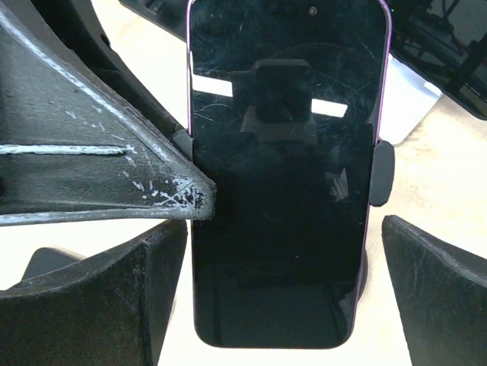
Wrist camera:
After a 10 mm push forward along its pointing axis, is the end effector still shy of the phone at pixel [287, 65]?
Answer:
yep
